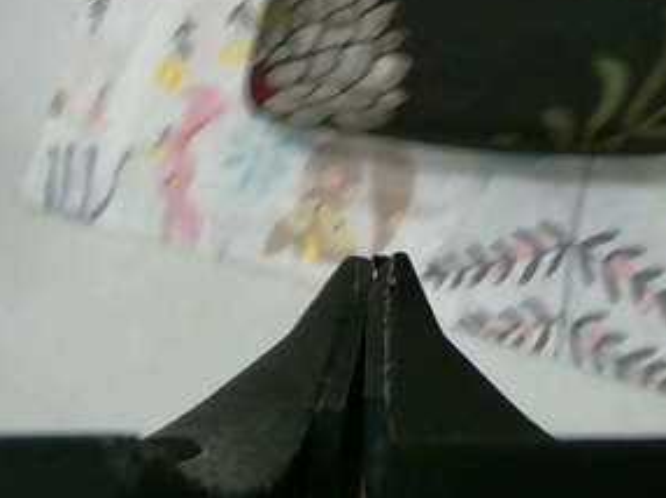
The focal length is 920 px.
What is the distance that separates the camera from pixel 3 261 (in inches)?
20.13

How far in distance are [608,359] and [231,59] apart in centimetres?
22.3

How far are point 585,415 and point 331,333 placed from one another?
203 mm

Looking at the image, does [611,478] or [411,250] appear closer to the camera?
[611,478]

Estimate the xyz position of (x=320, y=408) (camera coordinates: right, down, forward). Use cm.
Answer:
(-0.1, 1.5, 8.7)

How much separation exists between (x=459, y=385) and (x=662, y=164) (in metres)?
0.216

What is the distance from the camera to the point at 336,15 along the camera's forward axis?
37.1 cm

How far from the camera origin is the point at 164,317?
423mm

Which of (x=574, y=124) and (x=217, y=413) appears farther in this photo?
(x=574, y=124)

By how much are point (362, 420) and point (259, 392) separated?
0.011 metres

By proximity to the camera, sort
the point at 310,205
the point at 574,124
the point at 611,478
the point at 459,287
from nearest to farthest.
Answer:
the point at 611,478 < the point at 574,124 < the point at 459,287 < the point at 310,205

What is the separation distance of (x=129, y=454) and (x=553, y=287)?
0.279m

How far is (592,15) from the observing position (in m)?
0.300

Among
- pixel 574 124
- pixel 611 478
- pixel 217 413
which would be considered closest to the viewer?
pixel 611 478

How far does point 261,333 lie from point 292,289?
23 millimetres

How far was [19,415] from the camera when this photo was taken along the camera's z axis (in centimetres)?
47.8

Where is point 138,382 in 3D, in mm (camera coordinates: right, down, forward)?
(-86, 59, 426)

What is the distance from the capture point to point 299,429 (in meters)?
0.082

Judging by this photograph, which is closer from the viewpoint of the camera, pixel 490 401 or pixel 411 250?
pixel 490 401

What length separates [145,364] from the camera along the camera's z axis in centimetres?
42.5

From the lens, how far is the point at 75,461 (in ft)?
0.116

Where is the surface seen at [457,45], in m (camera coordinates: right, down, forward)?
(0.046, -0.075, 0.334)

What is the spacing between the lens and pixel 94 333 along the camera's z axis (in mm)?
452
